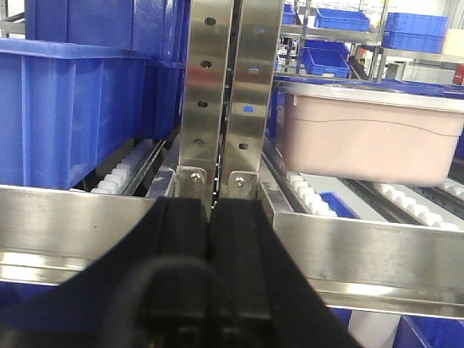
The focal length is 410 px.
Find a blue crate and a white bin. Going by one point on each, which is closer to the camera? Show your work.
Blue crate: pixel (35, 111), depth ≈ 41.7 cm
White bin: pixel (373, 135), depth ≈ 66.8 cm
Depths: 41.7 < 66.8
Answer: blue crate
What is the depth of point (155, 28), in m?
0.886
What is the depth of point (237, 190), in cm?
53.8
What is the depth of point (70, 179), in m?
0.471
